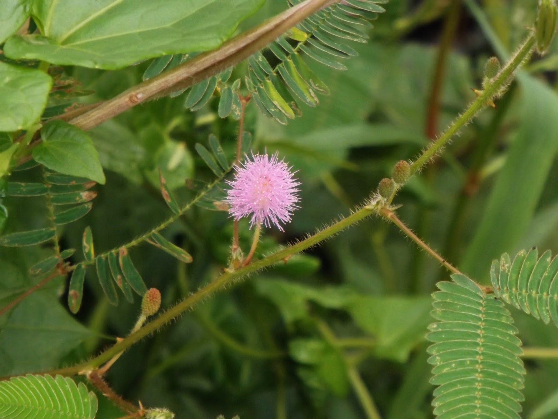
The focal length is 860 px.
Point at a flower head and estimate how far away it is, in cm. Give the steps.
Location: (263, 191)
Edges: (251, 156), (281, 230)
Apparent span = sqrt((281 - 251)^2 + (230 - 156)^2) = 80 px
Physical span ≈ 2.0 cm
Depth = focal length * physical span / apparent span = 860 * 2.0 / 80 = 21.5 cm
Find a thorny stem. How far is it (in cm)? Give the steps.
Location: (316, 236)
Edges: (51, 373), (531, 49)
Apparent span = sqrt((531 - 51)^2 + (373 - 49)^2) = 579 px
Physical span ≈ 14.3 cm
Depth = focal length * physical span / apparent span = 860 * 14.3 / 579 = 21.2 cm
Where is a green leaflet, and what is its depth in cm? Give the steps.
Location: (68, 151)
Edges: (40, 133), (104, 177)
Apparent span = sqrt((104 - 40)^2 + (177 - 133)^2) = 78 px
Physical span ≈ 1.9 cm
Depth = focal length * physical span / apparent span = 860 * 1.9 / 78 = 20.9 cm
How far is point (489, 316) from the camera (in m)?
0.216
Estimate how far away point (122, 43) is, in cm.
20.3
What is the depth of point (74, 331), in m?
0.259
